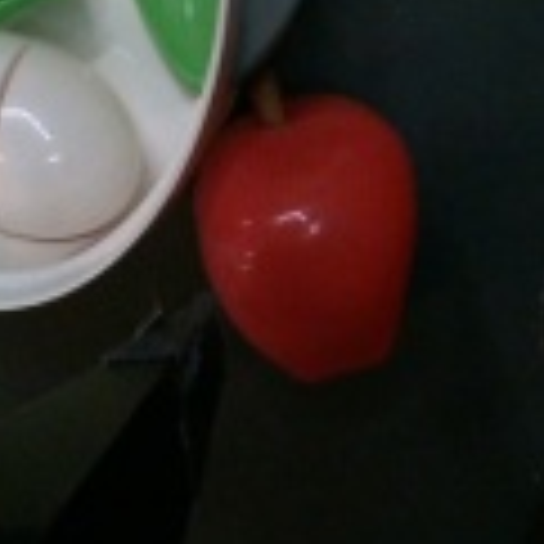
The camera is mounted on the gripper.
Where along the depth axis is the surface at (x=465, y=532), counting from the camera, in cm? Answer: Roughly 19.8cm.
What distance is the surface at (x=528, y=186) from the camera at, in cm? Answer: It's roughly 18.0cm from the lens.
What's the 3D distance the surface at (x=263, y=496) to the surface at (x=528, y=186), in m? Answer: I get 0.100m.
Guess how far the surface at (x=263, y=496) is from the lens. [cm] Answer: About 20.8cm.
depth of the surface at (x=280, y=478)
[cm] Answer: It's roughly 20.6cm from the lens.
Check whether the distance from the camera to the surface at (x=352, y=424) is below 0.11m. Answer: no
